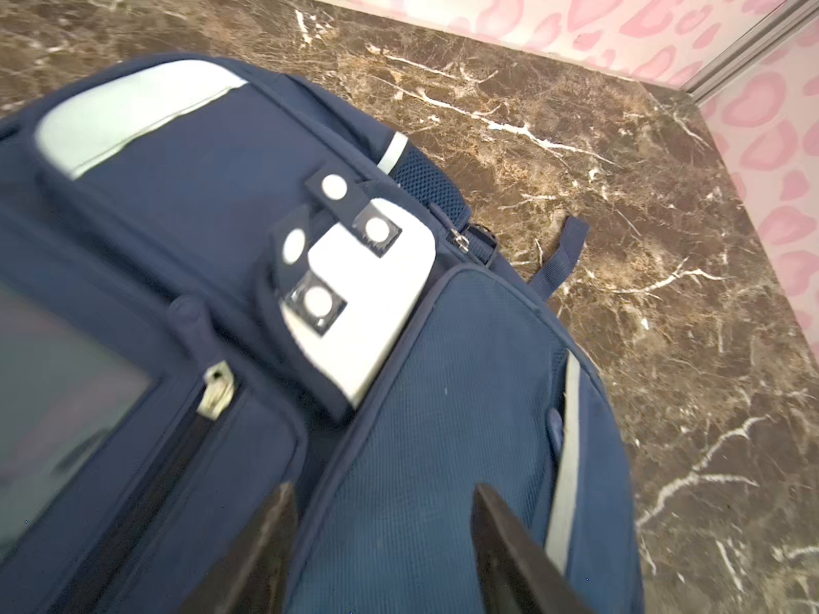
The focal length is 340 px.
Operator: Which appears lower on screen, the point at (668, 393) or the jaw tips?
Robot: the jaw tips
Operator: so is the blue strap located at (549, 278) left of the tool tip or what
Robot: no
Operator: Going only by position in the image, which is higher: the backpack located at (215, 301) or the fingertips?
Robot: the backpack located at (215, 301)
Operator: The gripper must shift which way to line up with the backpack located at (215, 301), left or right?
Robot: left
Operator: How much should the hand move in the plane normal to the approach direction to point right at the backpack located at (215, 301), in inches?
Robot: left: 2.9 in; up: 0.9 in
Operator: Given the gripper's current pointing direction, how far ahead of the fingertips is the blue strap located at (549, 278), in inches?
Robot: approximately 9.7 in
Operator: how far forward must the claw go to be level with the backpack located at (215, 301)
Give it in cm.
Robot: approximately 7.3 cm
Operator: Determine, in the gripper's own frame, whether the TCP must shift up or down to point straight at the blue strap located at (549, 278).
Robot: down
